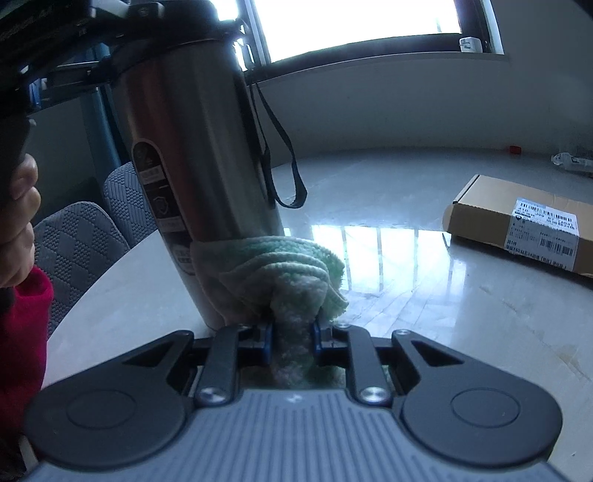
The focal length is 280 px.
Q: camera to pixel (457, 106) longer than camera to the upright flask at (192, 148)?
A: yes
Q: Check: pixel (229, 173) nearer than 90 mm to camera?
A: no
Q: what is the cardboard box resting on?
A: the cardboard box is resting on the pale, shiny table.
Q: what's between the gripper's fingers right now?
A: a light green cloth
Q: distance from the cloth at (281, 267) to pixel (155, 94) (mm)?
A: I get 95 mm.
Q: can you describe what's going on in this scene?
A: a gripper is reaching over a pale, shiny table toward a metal flask with a light green cloth against its lower part. a hand and a red sleeve show at the left edge, along with some grey patterned chairs. a cardboard box with a white label sits on the right, and a bright window is at the back.
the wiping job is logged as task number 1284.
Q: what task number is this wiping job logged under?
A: task number 1284
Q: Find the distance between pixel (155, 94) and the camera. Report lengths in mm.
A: 94 mm or so.
